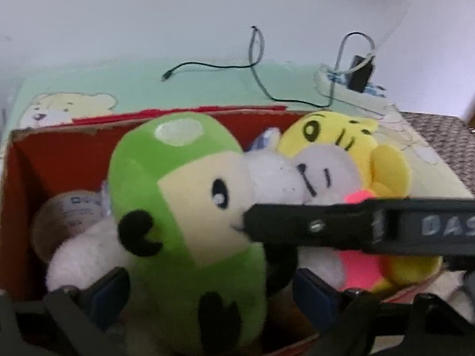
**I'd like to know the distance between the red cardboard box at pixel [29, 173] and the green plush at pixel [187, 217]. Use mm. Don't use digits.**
one hundred seventy-three millimetres

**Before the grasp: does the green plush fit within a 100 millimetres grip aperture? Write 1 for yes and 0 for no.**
1

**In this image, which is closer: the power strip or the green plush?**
the green plush

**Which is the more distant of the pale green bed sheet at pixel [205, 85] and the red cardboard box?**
the pale green bed sheet

